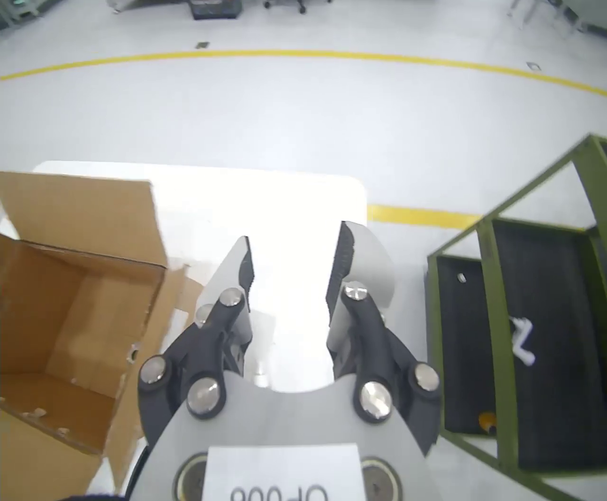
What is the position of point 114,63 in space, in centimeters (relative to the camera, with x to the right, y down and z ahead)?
(-160.0, -160.9, 190.2)

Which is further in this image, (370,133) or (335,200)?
(370,133)

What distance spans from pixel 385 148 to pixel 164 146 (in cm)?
141.7

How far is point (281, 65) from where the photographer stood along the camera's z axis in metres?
1.74

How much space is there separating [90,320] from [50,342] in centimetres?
8.5

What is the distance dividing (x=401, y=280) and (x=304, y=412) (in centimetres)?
113.6

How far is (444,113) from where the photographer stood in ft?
4.82

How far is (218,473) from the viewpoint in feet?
0.14

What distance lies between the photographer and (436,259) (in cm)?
94.5

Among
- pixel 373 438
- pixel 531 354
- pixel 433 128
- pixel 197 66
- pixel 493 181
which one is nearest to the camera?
pixel 373 438

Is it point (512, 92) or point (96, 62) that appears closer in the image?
point (512, 92)

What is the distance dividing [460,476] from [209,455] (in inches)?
50.56

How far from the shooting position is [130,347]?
0.43 metres

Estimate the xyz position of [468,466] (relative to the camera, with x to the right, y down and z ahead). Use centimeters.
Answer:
(68.0, 86.4, 76.2)

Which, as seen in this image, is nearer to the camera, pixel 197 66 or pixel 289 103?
pixel 289 103

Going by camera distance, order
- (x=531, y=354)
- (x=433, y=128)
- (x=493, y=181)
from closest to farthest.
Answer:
1. (x=531, y=354)
2. (x=493, y=181)
3. (x=433, y=128)

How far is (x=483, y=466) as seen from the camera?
75.6cm

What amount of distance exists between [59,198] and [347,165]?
1.28 meters

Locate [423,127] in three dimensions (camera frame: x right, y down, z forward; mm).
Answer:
(851, -751, 1428)

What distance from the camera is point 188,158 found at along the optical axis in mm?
1425

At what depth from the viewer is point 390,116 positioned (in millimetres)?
1478

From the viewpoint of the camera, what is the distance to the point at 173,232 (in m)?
0.53

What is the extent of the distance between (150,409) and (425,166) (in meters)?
1.57
